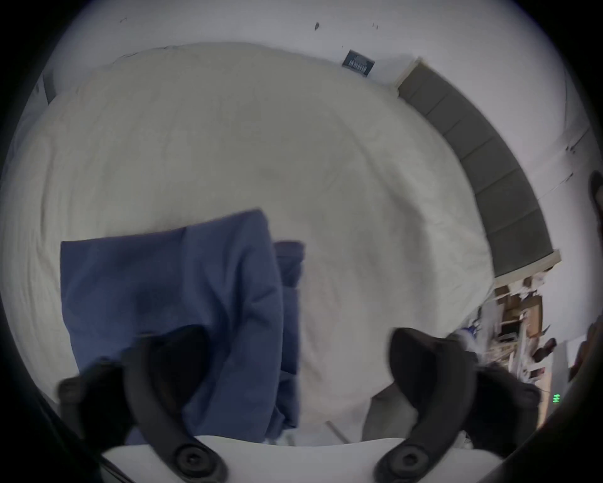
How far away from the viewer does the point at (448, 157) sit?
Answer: It's about 50.2 cm away.
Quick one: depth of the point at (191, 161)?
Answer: Its depth is about 16.5 cm.
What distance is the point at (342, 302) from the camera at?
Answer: About 18.8 cm from the camera.
